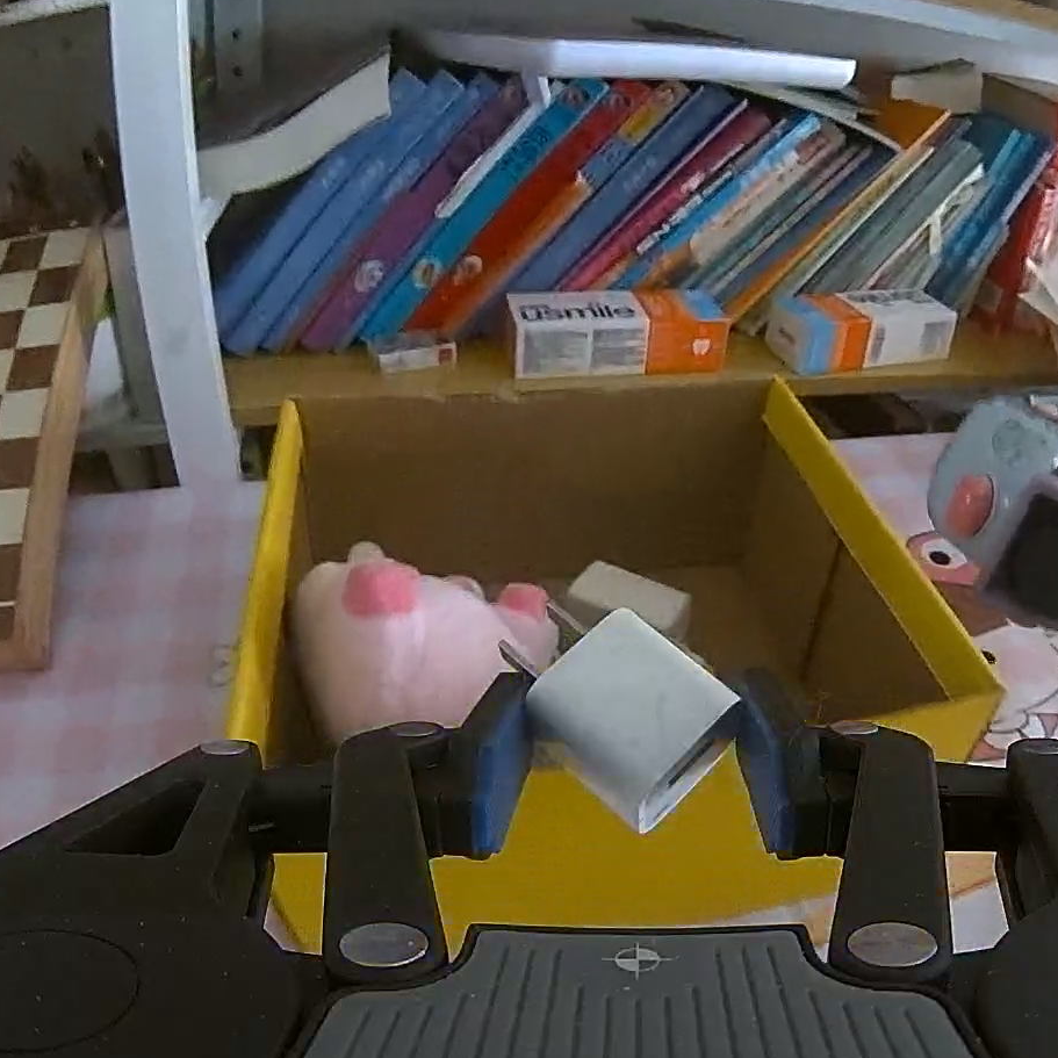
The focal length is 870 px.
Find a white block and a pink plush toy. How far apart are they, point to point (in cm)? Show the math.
White block: pixel (623, 709), depth ≈ 13.6 cm
Pink plush toy: pixel (390, 641), depth ≈ 25.2 cm
Offset in the image plane ≈ 7.4 cm
Depth offset = 25.2 - 13.6 = 11.6 cm
Straight-line distance = √(offset in the image plane² + depth offset²) = √(7.4² + 11.6²) = 13.8 cm
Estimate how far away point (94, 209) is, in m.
0.462
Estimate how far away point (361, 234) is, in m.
0.537
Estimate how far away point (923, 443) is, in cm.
63.0
